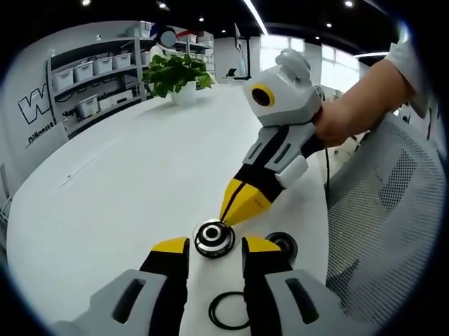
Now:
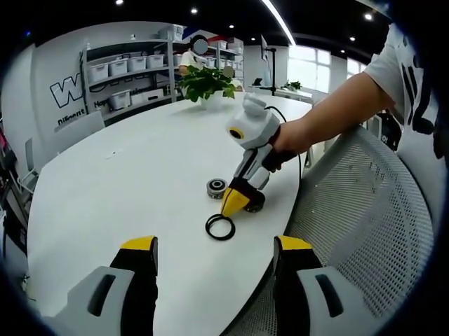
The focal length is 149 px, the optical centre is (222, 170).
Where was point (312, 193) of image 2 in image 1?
[343, 210]
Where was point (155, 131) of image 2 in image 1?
[117, 139]
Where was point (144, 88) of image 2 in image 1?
[113, 91]
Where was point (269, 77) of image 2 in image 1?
[243, 66]
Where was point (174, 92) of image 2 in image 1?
[143, 92]
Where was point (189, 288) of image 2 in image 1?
out of view
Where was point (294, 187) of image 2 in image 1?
[321, 206]
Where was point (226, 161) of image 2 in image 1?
[216, 176]
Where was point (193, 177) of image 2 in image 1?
[169, 213]
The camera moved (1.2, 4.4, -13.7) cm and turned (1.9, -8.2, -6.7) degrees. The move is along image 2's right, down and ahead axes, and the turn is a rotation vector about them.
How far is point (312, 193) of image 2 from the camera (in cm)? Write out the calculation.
Match in image 1: (343, 210)
Lens distortion: too large to triangulate
Estimated depth ≈ 27.9 cm
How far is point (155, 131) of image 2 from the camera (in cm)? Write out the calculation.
Match in image 1: (117, 139)
Lens distortion: too large to triangulate
Estimated depth ≈ 61.0 cm
